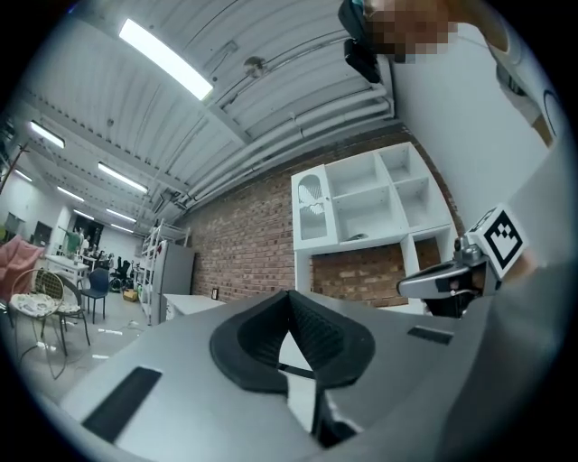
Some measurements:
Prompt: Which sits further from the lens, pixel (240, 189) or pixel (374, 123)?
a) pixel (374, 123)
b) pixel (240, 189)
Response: b

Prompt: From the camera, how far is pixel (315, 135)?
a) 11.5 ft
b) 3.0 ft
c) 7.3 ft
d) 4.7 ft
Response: d

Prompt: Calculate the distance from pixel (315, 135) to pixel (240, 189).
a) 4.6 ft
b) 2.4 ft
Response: a

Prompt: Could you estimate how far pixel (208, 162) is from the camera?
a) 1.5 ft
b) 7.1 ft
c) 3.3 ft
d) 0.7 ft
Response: b

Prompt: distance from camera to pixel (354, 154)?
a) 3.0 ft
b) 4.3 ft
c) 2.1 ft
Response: b

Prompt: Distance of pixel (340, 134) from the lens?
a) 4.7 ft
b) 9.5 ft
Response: a

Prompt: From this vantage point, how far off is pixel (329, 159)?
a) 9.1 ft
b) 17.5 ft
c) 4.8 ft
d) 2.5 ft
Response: c

